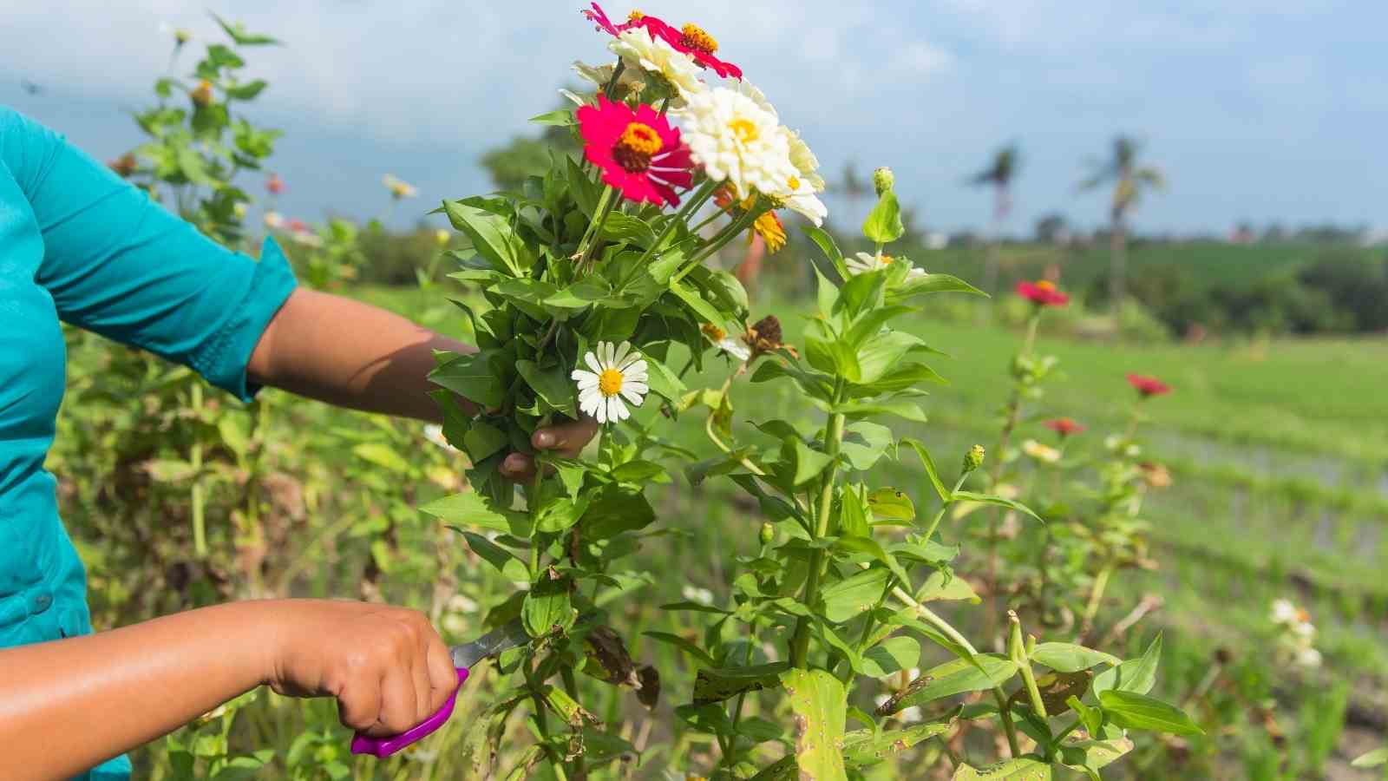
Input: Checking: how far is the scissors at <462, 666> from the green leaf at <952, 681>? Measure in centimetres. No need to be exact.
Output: 27 cm.
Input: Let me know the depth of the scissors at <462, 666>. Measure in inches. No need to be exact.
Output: 28 in.
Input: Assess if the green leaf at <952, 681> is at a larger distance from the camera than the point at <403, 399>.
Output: No.
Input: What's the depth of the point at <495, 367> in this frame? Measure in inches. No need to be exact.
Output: 26 in.
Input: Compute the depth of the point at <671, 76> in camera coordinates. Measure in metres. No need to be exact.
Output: 0.61 m.
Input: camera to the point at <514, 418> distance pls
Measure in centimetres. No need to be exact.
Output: 67 cm.
